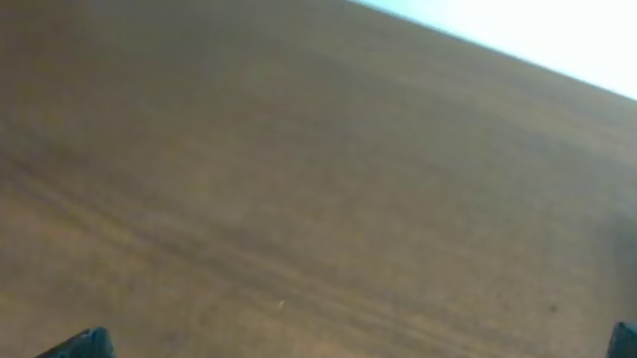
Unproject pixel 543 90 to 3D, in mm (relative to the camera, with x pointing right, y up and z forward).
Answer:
(234, 92, 502)

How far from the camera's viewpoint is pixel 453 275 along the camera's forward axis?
30.1 cm

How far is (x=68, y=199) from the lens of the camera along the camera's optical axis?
0.992 ft

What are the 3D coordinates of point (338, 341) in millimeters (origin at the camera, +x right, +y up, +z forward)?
(11, -83, 258)

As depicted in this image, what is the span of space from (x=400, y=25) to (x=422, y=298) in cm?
36.6

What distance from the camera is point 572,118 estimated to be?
47.0 cm

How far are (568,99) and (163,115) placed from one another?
0.390 meters

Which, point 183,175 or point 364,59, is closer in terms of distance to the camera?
point 183,175

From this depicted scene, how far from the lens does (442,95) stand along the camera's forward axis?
459mm

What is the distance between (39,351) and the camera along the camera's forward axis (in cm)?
23.4

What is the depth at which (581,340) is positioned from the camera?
0.279m

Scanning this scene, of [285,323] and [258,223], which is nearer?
[285,323]

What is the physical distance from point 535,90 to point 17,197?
452mm

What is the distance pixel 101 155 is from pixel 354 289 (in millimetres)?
182

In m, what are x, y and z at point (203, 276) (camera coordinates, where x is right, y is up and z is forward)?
(-0.060, -0.052, 0.275)

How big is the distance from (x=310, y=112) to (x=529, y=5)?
28.4 cm

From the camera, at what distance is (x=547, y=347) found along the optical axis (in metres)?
0.271

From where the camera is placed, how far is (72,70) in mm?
397

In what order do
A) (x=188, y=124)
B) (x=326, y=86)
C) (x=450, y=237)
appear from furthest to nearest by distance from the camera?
(x=326, y=86)
(x=188, y=124)
(x=450, y=237)

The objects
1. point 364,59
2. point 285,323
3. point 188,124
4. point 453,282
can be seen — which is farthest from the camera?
point 364,59

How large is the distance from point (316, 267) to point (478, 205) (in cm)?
13.4

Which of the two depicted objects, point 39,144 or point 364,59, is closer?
point 39,144

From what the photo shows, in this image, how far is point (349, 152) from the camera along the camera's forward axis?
14.80 inches
